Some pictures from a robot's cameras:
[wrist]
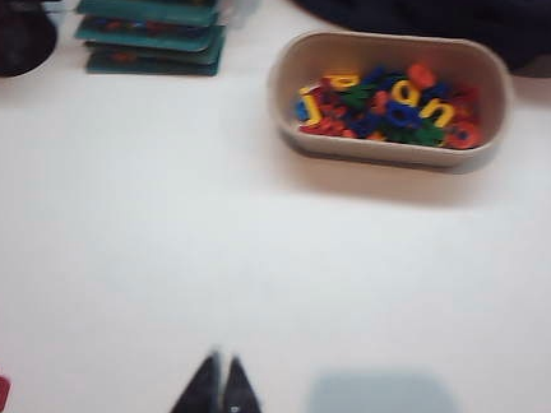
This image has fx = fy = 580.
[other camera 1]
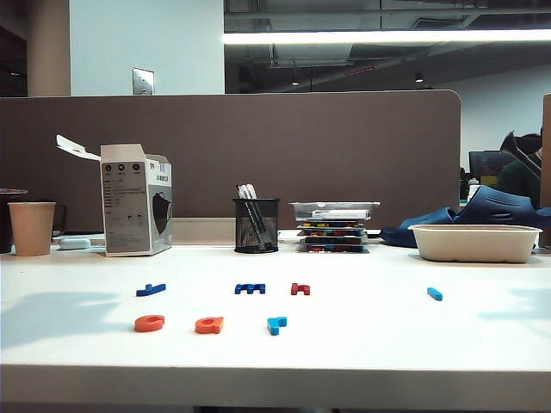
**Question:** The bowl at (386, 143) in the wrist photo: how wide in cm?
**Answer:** 11.2 cm

